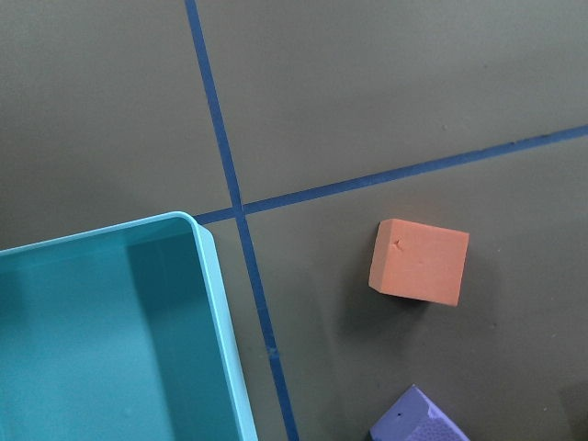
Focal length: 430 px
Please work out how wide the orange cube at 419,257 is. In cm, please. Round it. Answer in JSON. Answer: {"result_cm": 7}
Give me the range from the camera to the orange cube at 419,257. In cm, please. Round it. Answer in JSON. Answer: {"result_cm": 34}
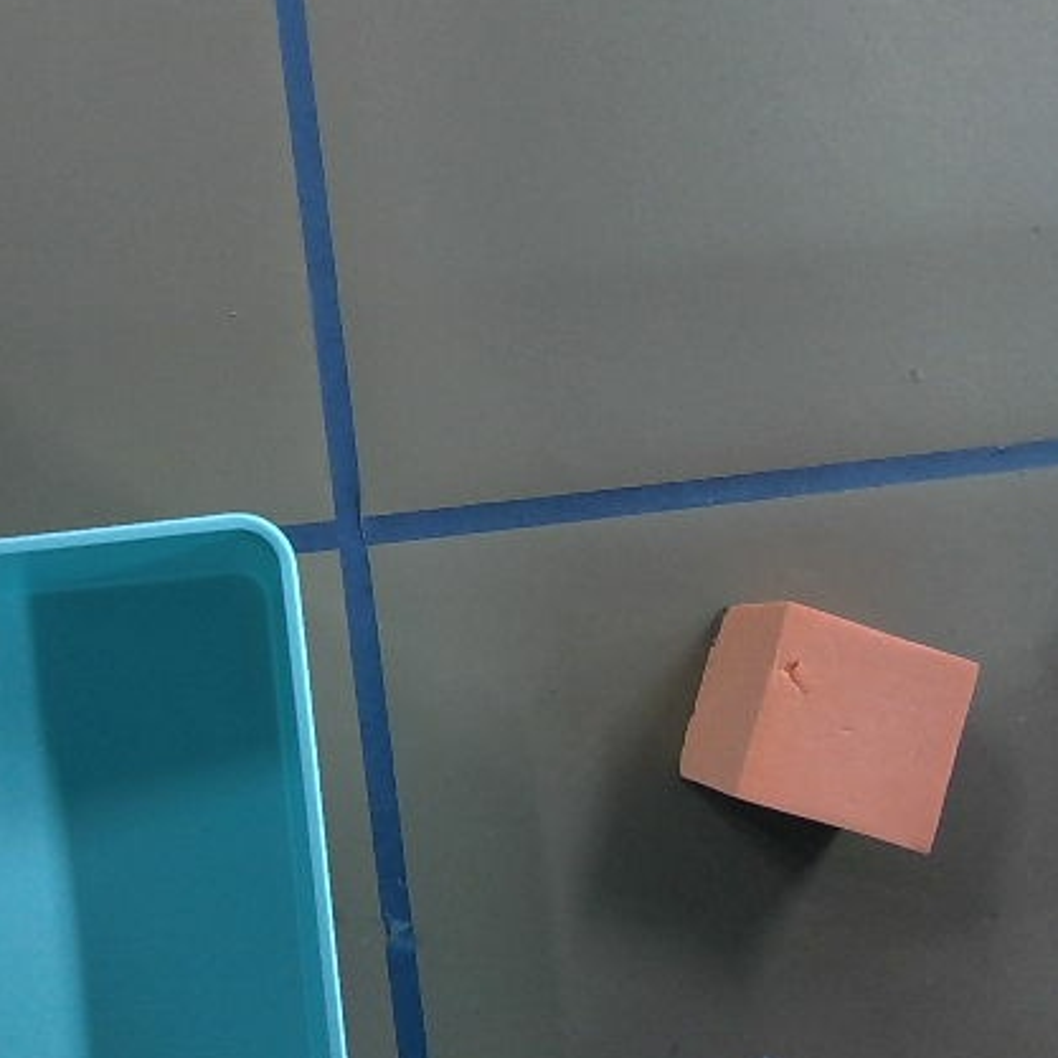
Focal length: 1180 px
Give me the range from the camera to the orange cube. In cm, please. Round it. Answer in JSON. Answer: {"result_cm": 35}
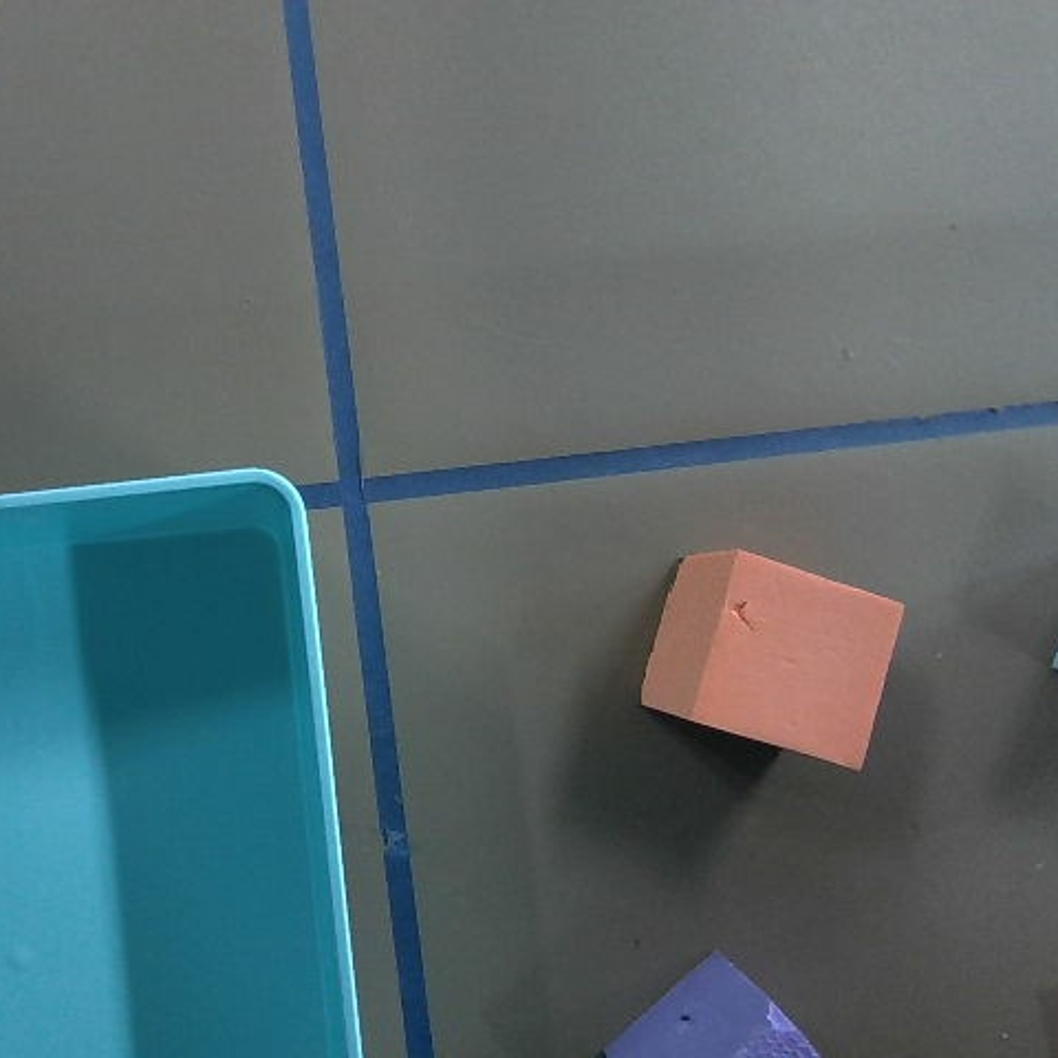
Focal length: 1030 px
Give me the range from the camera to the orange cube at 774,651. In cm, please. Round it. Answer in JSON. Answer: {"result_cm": 35}
